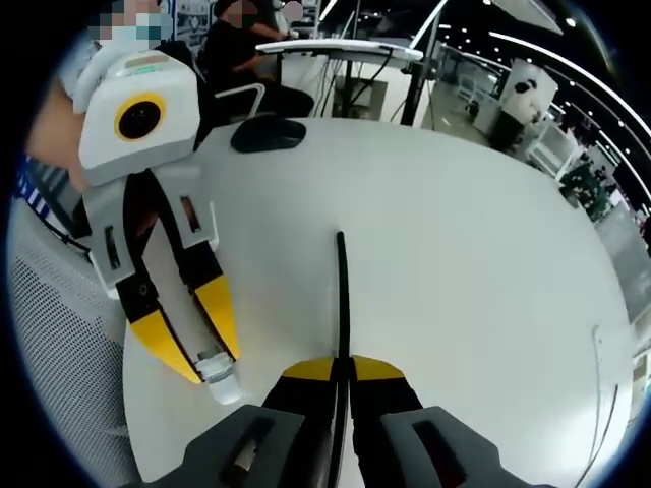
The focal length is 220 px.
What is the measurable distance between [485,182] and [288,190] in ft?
0.96

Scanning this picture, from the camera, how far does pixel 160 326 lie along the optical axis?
7.7 cm

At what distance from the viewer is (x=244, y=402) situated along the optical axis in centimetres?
9.8

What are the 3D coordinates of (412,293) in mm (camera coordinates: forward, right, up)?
(152, 58, -31)

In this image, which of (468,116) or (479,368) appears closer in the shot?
(479,368)

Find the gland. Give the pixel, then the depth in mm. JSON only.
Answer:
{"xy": [223, 382], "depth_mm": 92}

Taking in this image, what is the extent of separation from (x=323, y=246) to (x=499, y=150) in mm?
3582

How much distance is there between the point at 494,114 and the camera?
82.64 inches

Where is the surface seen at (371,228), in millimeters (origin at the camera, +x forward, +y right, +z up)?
(183, 31, 21)

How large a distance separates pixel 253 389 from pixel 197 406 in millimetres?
44

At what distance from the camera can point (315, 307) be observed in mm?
140

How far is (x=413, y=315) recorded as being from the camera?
14.2cm

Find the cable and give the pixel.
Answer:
(342,296)

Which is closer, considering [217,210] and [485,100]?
[217,210]

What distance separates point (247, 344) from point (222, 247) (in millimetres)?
81

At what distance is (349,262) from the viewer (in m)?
0.16

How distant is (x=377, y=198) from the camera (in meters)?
0.21

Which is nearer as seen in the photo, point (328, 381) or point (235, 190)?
point (328, 381)

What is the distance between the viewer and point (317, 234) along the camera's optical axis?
0.17 m
